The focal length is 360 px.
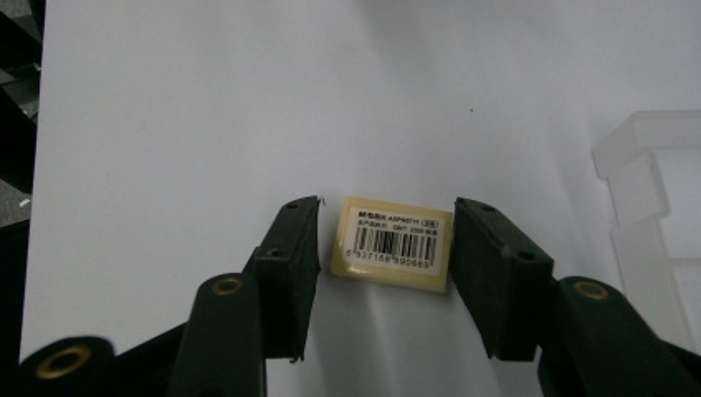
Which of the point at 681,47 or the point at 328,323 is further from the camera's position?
the point at 681,47

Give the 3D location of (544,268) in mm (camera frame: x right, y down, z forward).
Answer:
(35, 13, 64)

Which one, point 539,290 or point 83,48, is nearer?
point 539,290

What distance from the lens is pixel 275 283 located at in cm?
6.8

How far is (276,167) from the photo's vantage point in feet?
0.41

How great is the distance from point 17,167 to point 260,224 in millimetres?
352

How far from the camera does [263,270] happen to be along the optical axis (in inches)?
2.66

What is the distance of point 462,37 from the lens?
0.14 meters

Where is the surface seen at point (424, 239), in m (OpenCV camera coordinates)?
(0.021, 0.011, 0.101)

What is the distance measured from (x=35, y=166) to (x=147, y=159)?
0.04 meters

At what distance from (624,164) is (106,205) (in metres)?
0.17

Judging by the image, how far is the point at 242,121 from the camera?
133 millimetres

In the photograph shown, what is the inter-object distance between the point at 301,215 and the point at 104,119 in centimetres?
10.3

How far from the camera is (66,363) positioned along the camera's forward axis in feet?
0.17

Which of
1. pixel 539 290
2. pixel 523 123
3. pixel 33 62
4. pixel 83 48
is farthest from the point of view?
pixel 33 62

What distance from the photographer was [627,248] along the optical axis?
10.4 cm

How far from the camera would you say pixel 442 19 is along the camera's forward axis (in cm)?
14.3

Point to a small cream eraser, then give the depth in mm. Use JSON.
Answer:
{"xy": [392, 243], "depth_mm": 101}
